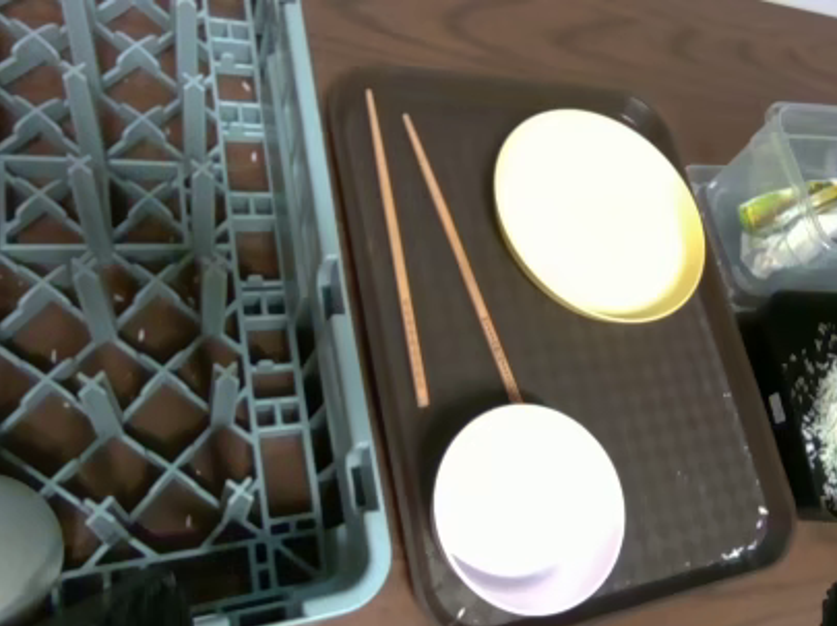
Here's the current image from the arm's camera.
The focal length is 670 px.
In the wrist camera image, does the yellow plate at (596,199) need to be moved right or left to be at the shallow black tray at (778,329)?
Right.
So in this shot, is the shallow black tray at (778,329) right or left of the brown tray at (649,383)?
Right.
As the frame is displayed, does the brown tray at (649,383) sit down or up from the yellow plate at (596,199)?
Down.
